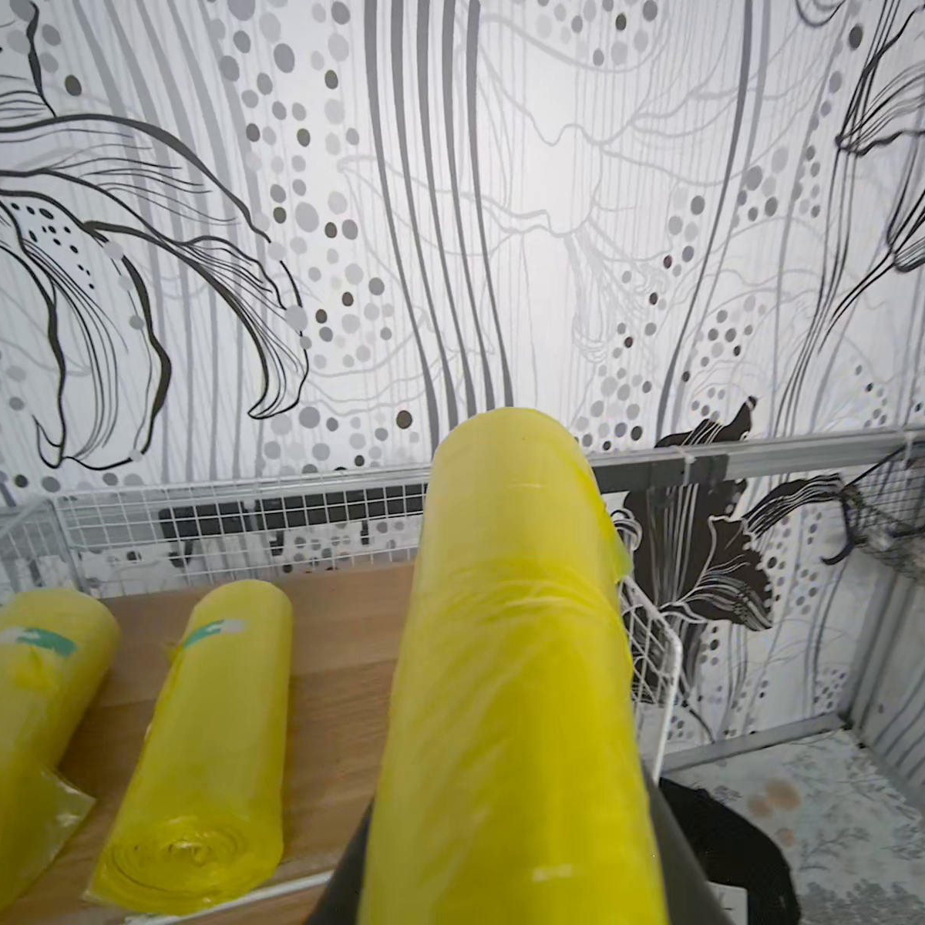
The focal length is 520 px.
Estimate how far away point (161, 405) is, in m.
0.413
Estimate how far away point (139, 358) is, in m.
0.397
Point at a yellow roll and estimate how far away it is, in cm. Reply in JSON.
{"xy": [191, 849], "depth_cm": 17.7}
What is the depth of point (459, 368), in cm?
46.6
